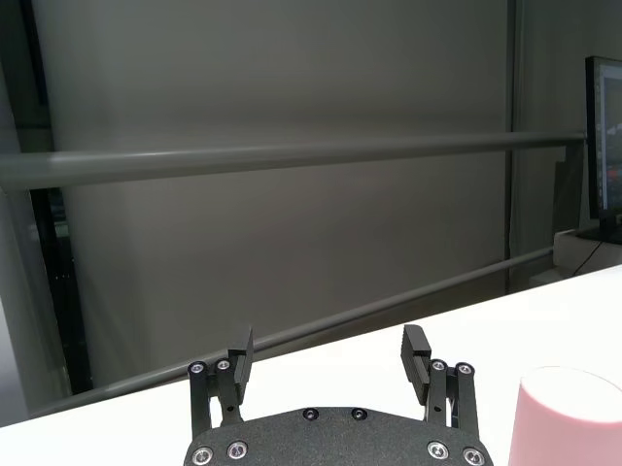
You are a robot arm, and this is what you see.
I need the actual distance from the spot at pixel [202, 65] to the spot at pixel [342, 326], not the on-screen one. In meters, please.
0.688 meters.
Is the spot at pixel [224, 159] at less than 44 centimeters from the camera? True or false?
False.
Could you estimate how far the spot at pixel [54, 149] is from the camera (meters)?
0.700 meters.
